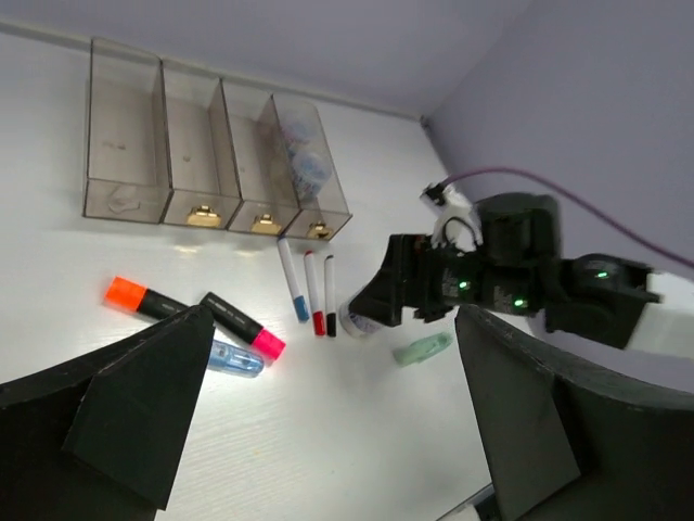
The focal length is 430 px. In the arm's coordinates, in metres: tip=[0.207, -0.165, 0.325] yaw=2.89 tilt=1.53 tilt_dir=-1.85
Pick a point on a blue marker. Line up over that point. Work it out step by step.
Blue marker: pixel (230, 358)
Where the gripper would land: (156, 472)
Error right in the picture ≈ 0.045 m
Error up in the picture ≈ 0.114 m
Picture right, in the arm's axes = (cos(yaw), sin(yaw)) = (cos(2.89), sin(2.89)) = (-0.969, 0.249)
Picture up, in the arm's axes = (-sin(yaw), cos(yaw)) = (-0.249, -0.969)
Move = error right * picture right + error up * picture up = 0.045 * (-0.969, 0.249) + 0.114 * (-0.249, -0.969) = (-0.072, -0.099) m
Target = tip + move = (0.207, -0.165) + (-0.072, -0.099) = (0.135, -0.264) m
Distance to move = sqrt((-0.072)^2 + (-0.099)^2) = 0.122 m
Lined up already (within 0.02 m)? 0.122 >= 0.02, so no
